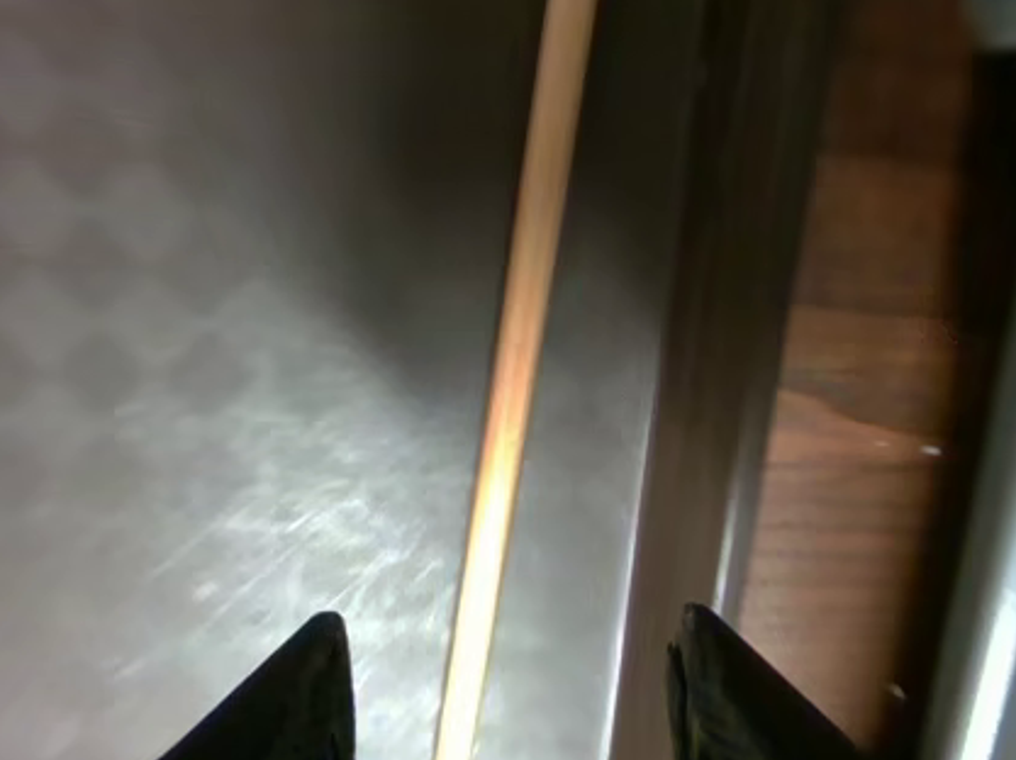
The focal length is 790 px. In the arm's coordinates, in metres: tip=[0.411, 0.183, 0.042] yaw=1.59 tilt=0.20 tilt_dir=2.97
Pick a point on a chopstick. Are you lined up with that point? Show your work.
Chopstick: at (510, 415)
Going straight down, the gripper lands at: (487, 524)
Error right in the image ≈ 0.003 m
Error up in the image ≈ 0.020 m
Image right, in the arm's axes = (cos(yaw), sin(yaw)) = (cos(1.59), sin(1.59)) = (-0.019, 1.000)
Image up, in the arm's axes = (-sin(yaw), cos(yaw)) = (-1.000, -0.019)
Move = error right * image right + error up * image up = 0.003 * (-0.019, 1.000) + 0.020 * (-1.000, -0.019) = (-0.020, 0.003) m
Goal = tip + move = (0.411, 0.183) + (-0.020, 0.003) = (0.391, 0.186) m
Length of the move = sqrt((-0.020)^2 + 0.003^2) = 0.02022 m
Lined up (within 0.02 m)? 0.02022 >= 0.02, so no
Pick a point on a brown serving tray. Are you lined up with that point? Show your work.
Brown serving tray: at (45, 322)
Going straight down, the gripper lands at: (487, 524)
Error right in the image ≈ -0.073 m
Error up in the image ≈ 0.035 m
Image right, in the arm's axes = (cos(yaw), sin(yaw)) = (cos(1.59), sin(1.59)) = (-0.019, 1.000)
Image up, in the arm's axes = (-sin(yaw), cos(yaw)) = (-1.000, -0.019)
Move = error right * image right + error up * image up = -0.073 * (-0.019, 1.000) + 0.035 * (-1.000, -0.019) = (-0.034, -0.074) m
Goal = tip + move = (0.411, 0.183) + (-0.034, -0.074) = (0.377, 0.109) m
Length of the move = sqrt((-0.034)^2 + (-0.074)^2) = 0.081 m
Lined up (within 0.02 m)? 0.081 >= 0.02, so no
